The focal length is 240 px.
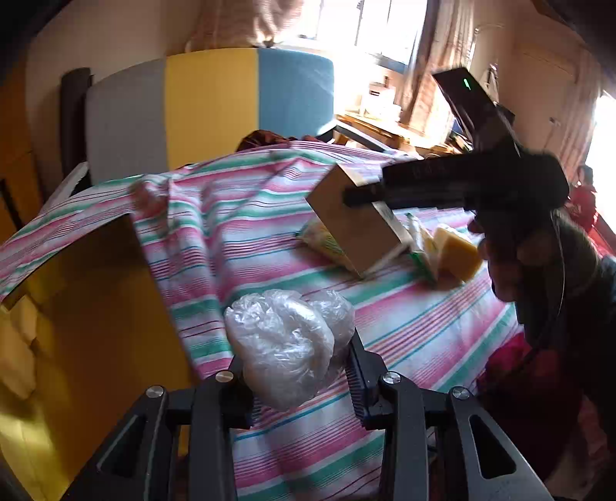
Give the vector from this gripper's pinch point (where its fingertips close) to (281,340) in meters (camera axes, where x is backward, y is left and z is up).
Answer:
(0.049, 0.009, 0.010)

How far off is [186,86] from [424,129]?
152.2cm

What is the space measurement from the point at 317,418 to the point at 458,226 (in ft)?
1.512

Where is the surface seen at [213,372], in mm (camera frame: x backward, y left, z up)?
(-175, 78, -86)

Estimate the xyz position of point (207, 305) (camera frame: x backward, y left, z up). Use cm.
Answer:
(-21.7, 9.7, -3.5)

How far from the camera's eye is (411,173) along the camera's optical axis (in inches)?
4.66

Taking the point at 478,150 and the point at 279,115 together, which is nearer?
the point at 478,150

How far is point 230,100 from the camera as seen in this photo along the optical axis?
2.351 feet

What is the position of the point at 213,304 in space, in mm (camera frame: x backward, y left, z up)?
(-219, 92, -34)

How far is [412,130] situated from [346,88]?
54.8 cm

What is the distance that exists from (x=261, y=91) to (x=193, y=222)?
31.45 inches

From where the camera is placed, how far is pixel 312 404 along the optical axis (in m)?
0.165

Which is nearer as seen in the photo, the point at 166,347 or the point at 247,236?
the point at 166,347

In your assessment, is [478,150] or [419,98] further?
[419,98]

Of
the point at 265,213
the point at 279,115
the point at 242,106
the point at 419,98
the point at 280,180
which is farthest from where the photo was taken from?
the point at 419,98

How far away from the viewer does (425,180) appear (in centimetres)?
11.4

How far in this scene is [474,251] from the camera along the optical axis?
0.260 meters

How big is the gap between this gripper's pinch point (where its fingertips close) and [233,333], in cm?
5.8

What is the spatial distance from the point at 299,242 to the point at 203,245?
124 mm

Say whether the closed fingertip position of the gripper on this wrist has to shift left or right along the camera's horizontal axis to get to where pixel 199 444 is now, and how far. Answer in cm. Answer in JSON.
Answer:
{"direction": "left", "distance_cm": 2.8}

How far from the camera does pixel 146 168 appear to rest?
0.721m

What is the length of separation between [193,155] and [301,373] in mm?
973

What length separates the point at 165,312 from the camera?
209mm

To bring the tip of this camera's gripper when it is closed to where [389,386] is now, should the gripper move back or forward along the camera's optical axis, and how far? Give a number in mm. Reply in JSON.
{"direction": "back", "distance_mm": 61}

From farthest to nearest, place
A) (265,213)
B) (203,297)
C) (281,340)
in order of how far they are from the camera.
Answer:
(265,213) > (203,297) > (281,340)

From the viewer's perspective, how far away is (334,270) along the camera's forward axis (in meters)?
0.278

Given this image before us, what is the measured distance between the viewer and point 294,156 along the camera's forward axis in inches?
17.83
